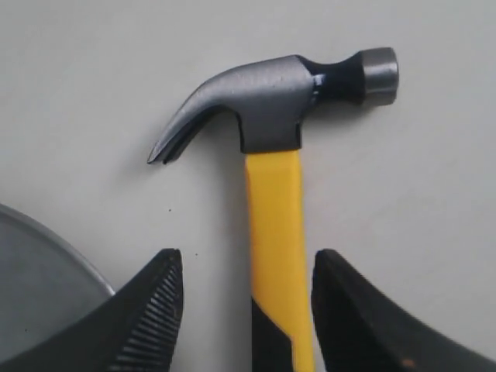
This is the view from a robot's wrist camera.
Prompt: how much further forward from the gripper tips to the plate @ (x=50, y=287)
Report lengths in millimeters. Digits only.
Response: 77

Prompt: Looking at the image, is the plate @ (x=50, y=287) situated on the gripper's left or right?
Response: left

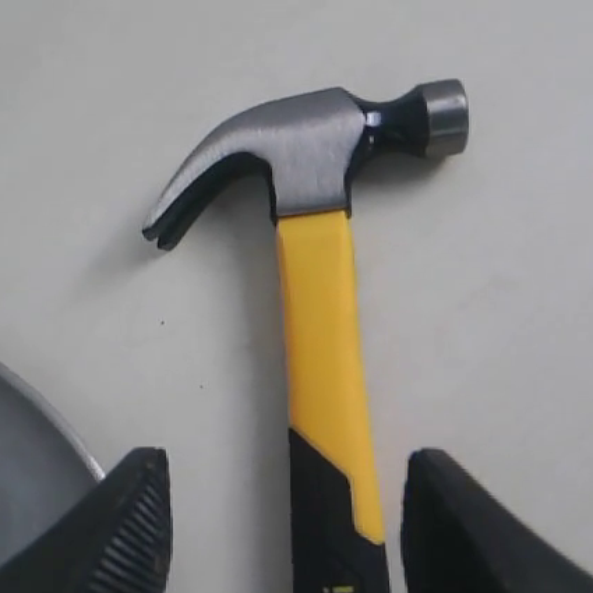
Prompt: how much further forward from the gripper tips to the hammer @ (x=307, y=143)
Report lengths in millimeters. Digits only.
Response: 123

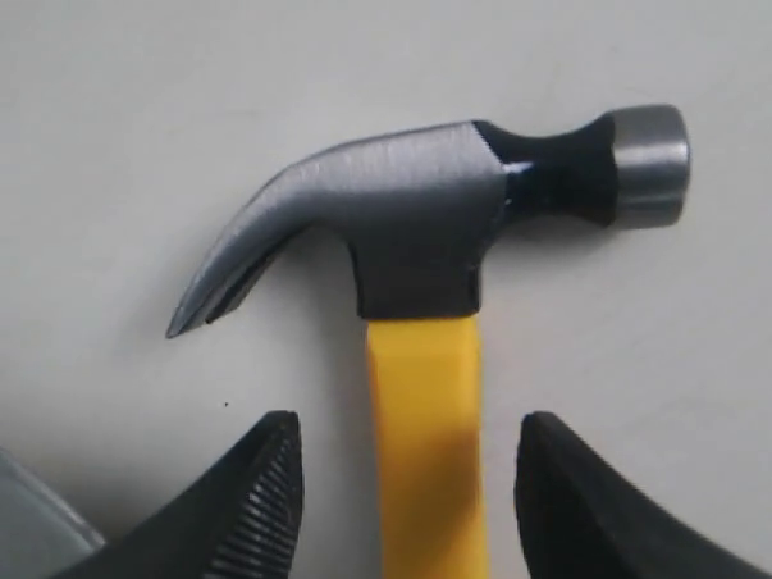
Prompt: how much further forward from the gripper tips to the hammer @ (x=419, y=201)
Report lengths in millimeters. Digits only.
Response: 18

